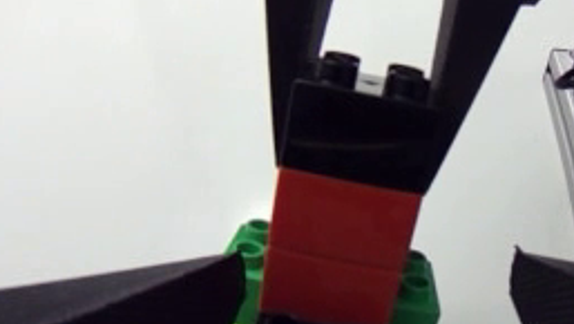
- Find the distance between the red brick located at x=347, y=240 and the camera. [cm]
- Depth: 11.1 centimetres.
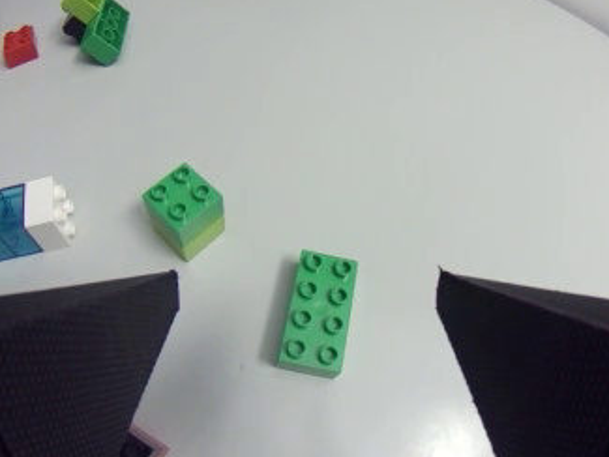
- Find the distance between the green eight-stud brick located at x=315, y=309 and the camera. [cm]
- Depth: 21.5 centimetres.
